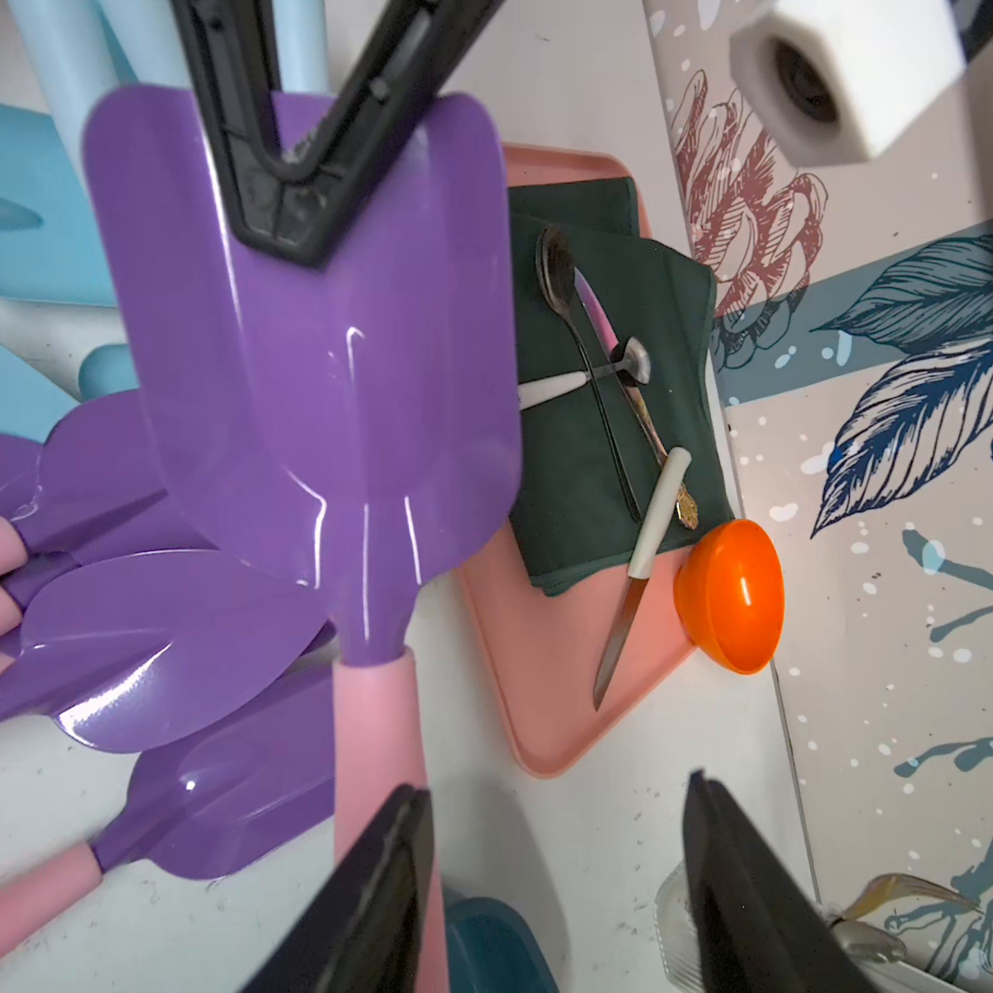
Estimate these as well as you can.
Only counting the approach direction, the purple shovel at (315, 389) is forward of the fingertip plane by 5 cm.
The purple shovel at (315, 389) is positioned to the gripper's left.
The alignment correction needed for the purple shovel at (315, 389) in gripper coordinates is 5 cm to the left and 5 cm up.
